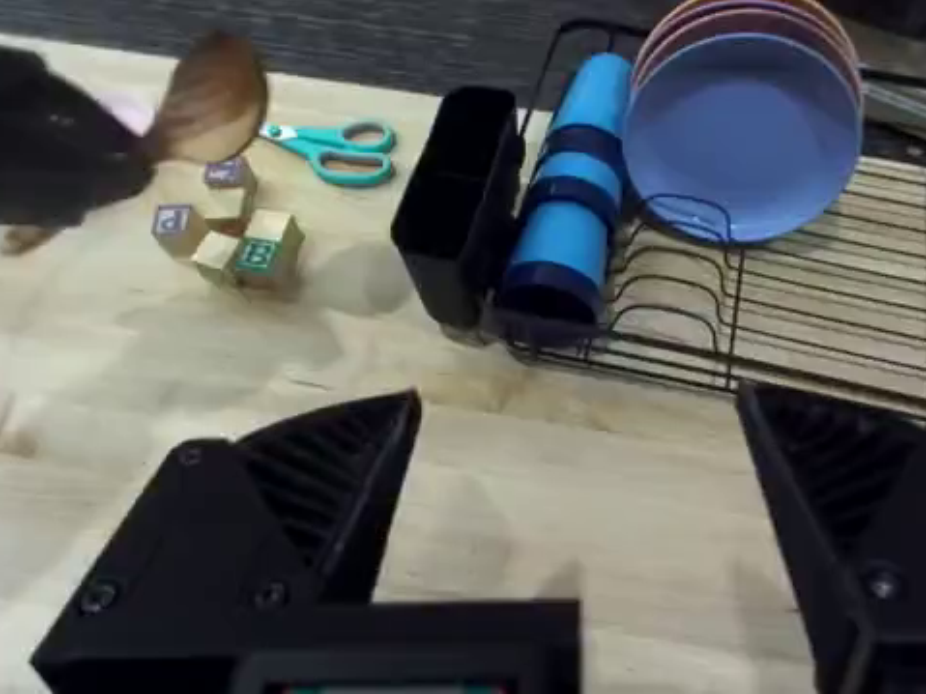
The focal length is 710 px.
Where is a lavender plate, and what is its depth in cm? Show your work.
Position in the image: (745, 124)
Edges: (625, 138), (861, 138)
Apparent size = 861 − 625 = 236 px
True size ≈ 17.3 cm
Distance from the camera = focal length × true size ÷ apparent size = 710 × 17.3 ÷ 236 = 52.0 cm
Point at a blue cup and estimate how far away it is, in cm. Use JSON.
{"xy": [571, 173], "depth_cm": 53.1}
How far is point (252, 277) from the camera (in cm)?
56.7
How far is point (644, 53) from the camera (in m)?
0.54
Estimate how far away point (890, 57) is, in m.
1.83
